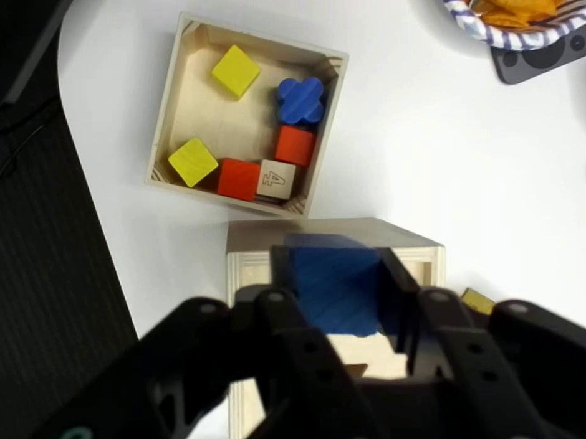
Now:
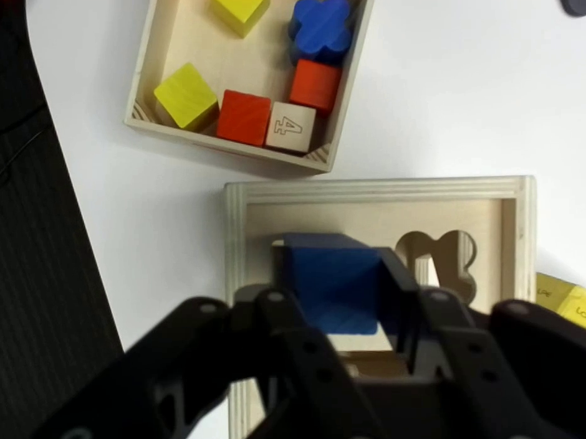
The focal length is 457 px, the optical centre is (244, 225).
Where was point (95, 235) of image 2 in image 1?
[118, 259]
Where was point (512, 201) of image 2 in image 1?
[429, 263]
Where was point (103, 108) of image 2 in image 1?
[124, 157]
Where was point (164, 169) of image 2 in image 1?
[174, 206]
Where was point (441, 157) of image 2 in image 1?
[397, 196]
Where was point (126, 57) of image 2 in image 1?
[142, 116]
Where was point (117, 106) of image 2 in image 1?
[138, 159]
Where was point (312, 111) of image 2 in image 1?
[292, 167]
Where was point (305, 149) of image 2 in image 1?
[287, 197]
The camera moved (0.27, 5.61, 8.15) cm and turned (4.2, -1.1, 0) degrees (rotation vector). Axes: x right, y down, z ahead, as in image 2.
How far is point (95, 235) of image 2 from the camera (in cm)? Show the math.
In image 1: (118, 259)
Lens distortion: small
With the camera's turn undone = (118, 259) rotated by (-4.2, 1.1, 0) degrees = (126, 293)
Parallax in y = 293 - 235 = 58 px
Pixels from centre = 293 - 225 = 68 px
Depth = (focal length · move down - pixels from centre · move ahead) / parallax = (457 · 5.61 - 68 · 8.15) / 58 = (2563.77 - 554.2) / 58 = 2009.57 / 58 = 34.6 cm
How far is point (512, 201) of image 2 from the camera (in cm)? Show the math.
In image 1: (429, 263)
Lens distortion: small
With the camera's turn undone = (429, 263) rotated by (-4.2, 1.1, 0) degrees = (441, 297)
Parallax in y = 297 - 201 = 96 px
Pixels from centre = 297 - 225 = 72 px
Depth = (focal length · move down - pixels from centre · move ahead) / parallax = (457 · 5.61 - 72 · 8.15) / 96 = (2563.77 - 586.8) / 96 = 1976.97 / 96 = 20.6 cm
